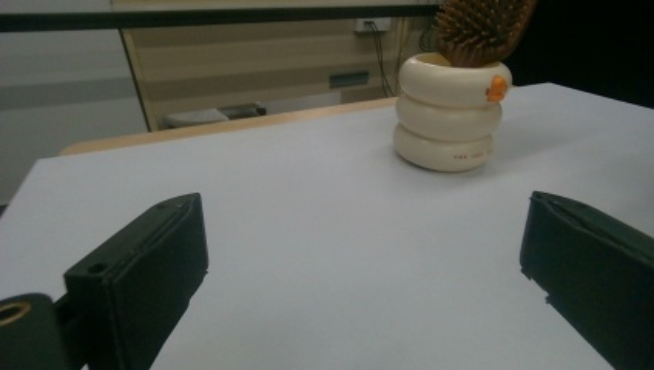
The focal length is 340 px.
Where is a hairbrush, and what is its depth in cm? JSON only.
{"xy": [482, 25], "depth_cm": 30.6}
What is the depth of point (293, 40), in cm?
140.6
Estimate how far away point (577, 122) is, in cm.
45.5
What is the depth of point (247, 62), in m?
1.376
